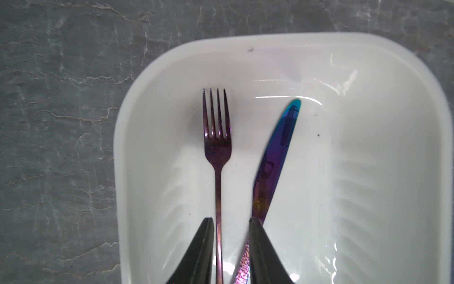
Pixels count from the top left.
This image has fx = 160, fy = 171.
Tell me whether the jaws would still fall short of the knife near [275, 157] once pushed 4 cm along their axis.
yes
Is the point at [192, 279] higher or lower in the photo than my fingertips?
lower
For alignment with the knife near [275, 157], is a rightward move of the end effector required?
yes
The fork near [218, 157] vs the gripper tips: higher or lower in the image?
higher
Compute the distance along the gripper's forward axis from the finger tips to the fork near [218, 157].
0.056 m
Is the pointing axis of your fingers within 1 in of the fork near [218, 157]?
yes
